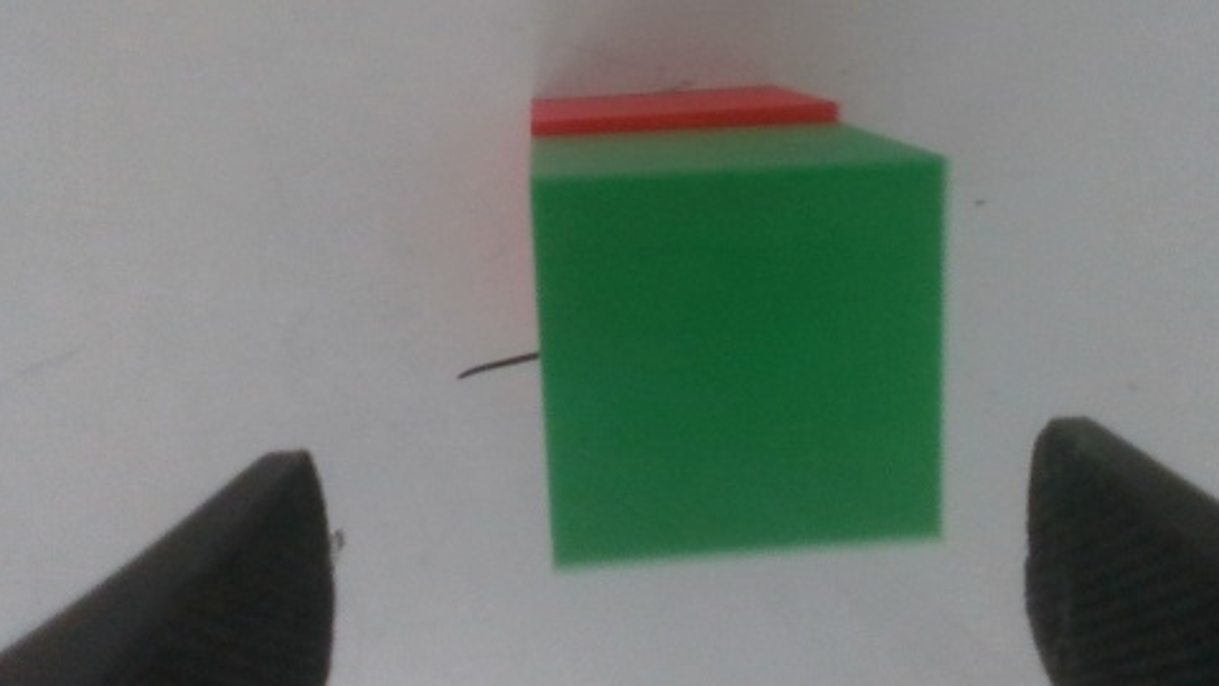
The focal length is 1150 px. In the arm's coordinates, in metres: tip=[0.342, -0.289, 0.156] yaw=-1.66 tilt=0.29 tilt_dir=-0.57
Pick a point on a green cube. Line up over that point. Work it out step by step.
Green cube: pixel (742, 242)
Spot straight below the gripper: (670, 441)
Gap right in the picture ~ 0.010 m
Gap up in the picture ~ 0.025 m
Picture right, in the arm's axes = (cos(yaw), sin(yaw)) = (cos(-1.66), sin(-1.66)) = (-0.089, -0.996)
Picture up, in the arm's axes = (-sin(yaw), cos(yaw)) = (0.996, -0.089)
Move = gap right * picture right + gap up * picture up = 0.010 * (-0.089, -0.996) + 0.025 * (0.996, -0.089) = (0.024, -0.012) m
New position = tip + move = (0.342, -0.289) + (0.024, -0.012) = (0.366, -0.301) m
Length of the move = sqrt(0.024**2 + (-0.012)**2) = 0.027 m
Lined up to begin with (within 0.02 m)? 0.027 >= 0.02, so no
